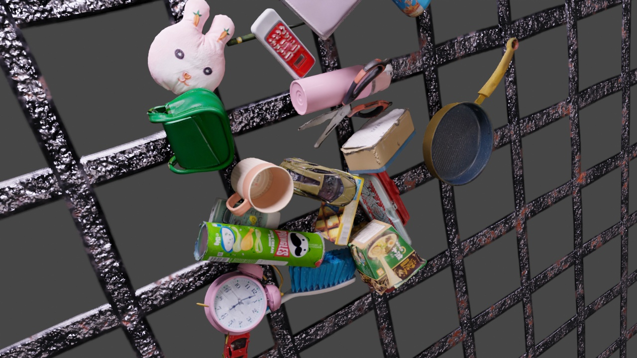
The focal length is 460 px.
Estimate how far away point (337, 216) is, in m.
0.905
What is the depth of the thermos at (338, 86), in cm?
87.1
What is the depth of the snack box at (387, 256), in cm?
91.6
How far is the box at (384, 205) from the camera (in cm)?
97.1
